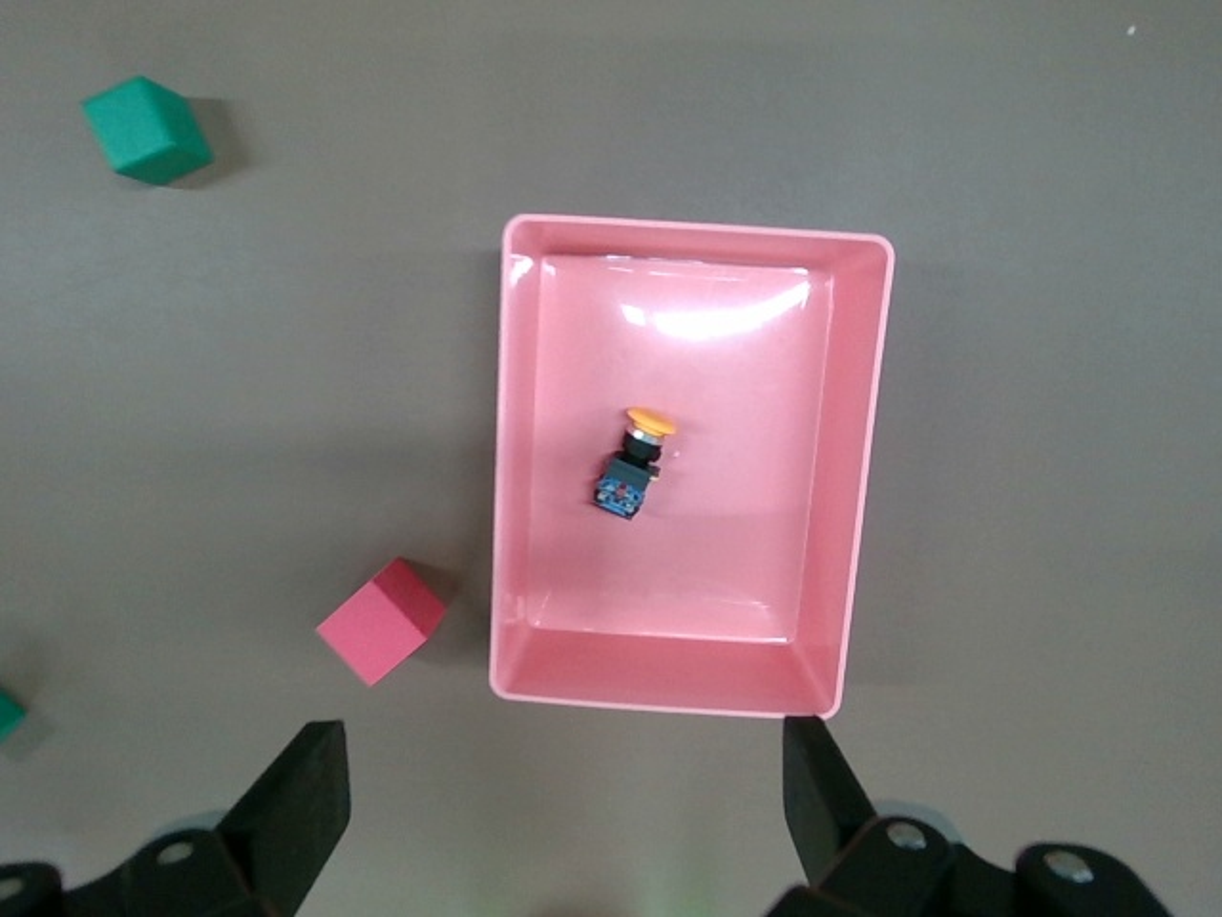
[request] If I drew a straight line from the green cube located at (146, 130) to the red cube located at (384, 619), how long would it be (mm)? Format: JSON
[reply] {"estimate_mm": 376}
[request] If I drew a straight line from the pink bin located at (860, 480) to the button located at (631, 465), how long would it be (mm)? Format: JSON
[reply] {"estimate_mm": 164}
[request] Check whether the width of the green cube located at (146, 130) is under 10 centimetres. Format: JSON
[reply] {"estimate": true}
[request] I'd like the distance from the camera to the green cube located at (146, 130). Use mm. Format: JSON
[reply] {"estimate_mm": 499}
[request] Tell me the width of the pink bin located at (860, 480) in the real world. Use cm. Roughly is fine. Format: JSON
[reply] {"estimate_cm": 24}
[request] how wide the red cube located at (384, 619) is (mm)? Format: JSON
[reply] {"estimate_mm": 80}
